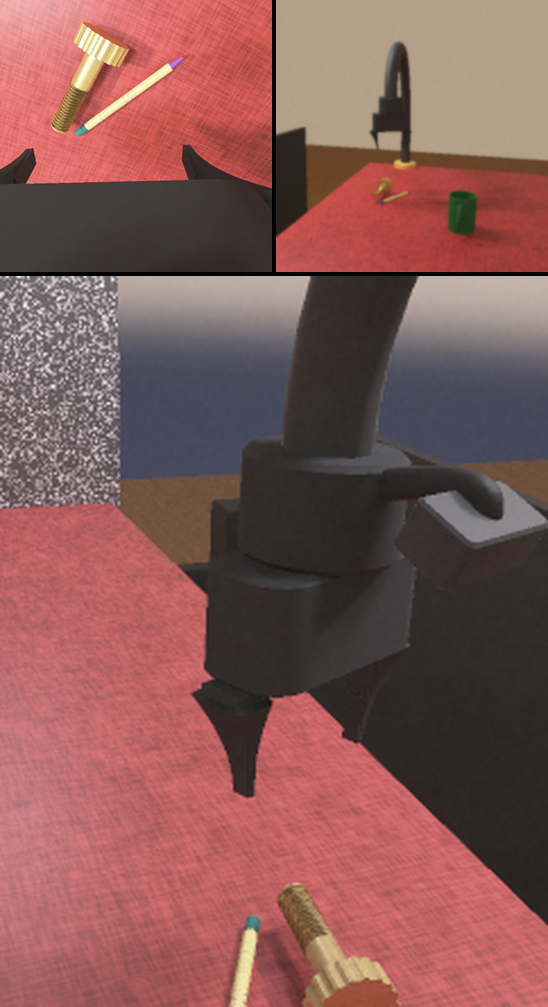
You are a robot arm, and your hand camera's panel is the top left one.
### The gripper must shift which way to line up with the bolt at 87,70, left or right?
Confirmed: left.

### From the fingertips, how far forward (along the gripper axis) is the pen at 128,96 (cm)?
14.6cm forward.

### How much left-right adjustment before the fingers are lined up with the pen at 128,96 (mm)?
For the pen at 128,96: 14mm to the right.

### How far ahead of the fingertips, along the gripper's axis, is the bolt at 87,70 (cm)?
12.0cm along the approach axis.

